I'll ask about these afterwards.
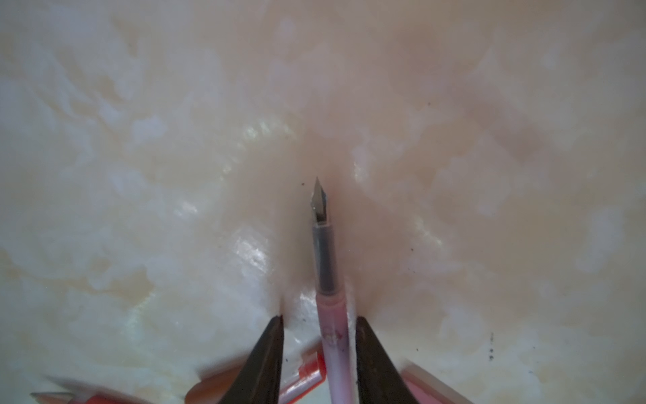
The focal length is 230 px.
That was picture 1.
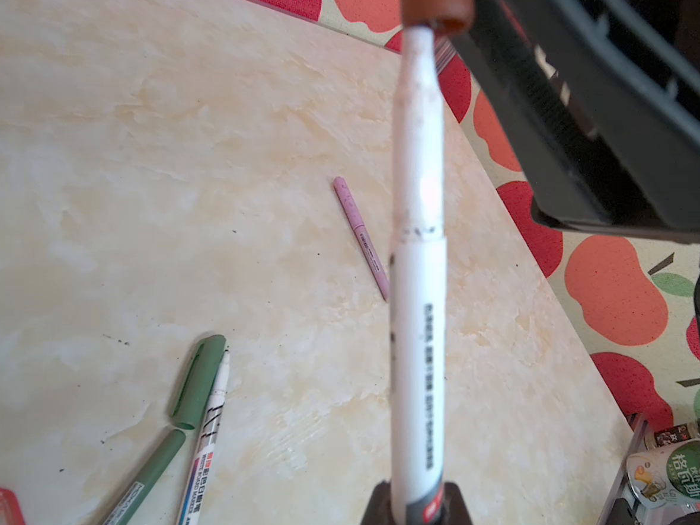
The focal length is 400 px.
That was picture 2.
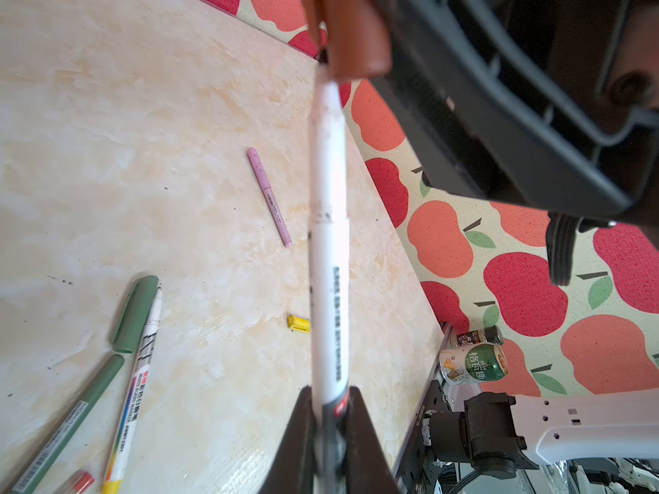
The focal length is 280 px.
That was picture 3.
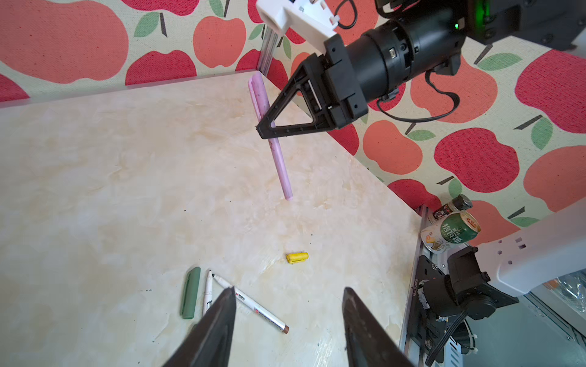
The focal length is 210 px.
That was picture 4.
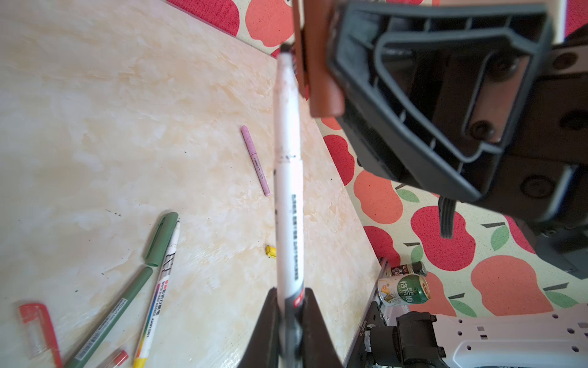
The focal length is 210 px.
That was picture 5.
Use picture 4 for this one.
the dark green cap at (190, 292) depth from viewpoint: 10.7in
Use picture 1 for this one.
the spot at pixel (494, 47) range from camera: 2.8in
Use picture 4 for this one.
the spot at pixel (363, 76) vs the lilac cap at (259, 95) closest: The spot at pixel (363, 76)
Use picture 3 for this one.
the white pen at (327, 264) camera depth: 2.7in
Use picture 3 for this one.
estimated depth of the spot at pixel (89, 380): 7.6in
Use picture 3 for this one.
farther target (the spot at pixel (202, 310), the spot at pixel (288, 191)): The spot at pixel (288, 191)
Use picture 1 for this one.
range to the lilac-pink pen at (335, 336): 3.6in
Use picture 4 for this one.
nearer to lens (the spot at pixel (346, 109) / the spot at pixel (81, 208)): The spot at pixel (346, 109)
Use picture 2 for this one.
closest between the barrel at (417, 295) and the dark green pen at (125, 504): The barrel
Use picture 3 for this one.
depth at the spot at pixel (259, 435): 10.4in
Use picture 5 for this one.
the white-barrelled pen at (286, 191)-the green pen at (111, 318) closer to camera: The white-barrelled pen
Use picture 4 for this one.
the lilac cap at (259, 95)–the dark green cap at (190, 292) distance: 9.9in
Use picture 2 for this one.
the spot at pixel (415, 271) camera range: 2.6in
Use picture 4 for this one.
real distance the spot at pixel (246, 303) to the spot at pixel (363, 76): 12.0in
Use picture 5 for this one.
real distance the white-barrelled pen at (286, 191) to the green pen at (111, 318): 8.6in
